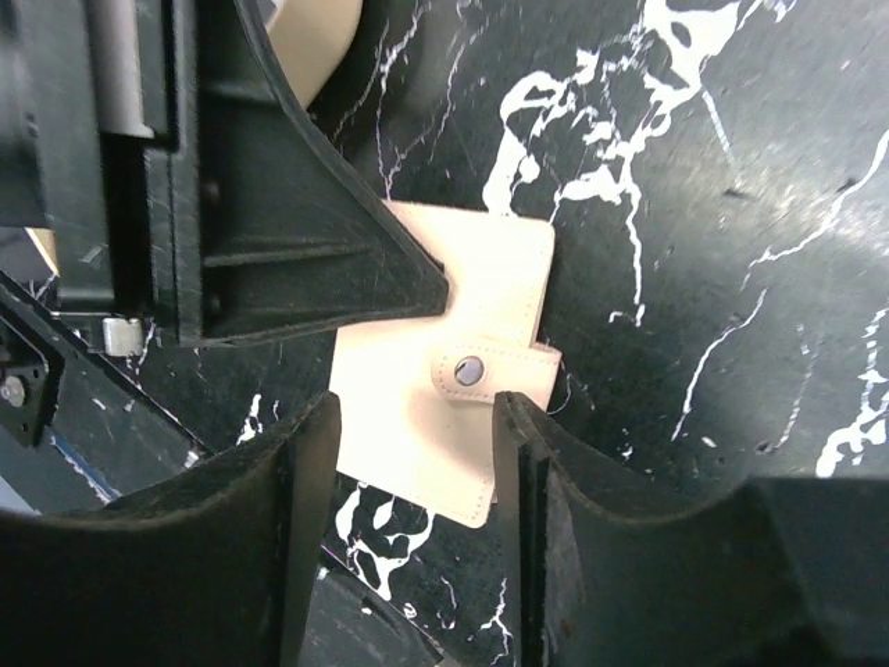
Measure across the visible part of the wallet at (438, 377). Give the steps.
Real span ≈ 10.6 cm
Edges: (393, 494), (501, 217)
Apparent span = √((501 − 393)² + (494 − 217)²) = 297 px
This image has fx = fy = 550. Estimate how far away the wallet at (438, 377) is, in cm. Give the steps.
Depth = focal length × real span / apparent span = 550 × 10.6 / 297 = 19.6 cm
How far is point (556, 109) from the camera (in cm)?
18.1
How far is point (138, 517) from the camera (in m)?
0.061
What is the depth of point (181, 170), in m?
0.118
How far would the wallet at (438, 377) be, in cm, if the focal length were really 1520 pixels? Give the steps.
Depth = focal length × real span / apparent span = 1520 × 10.6 / 297 = 54.2 cm
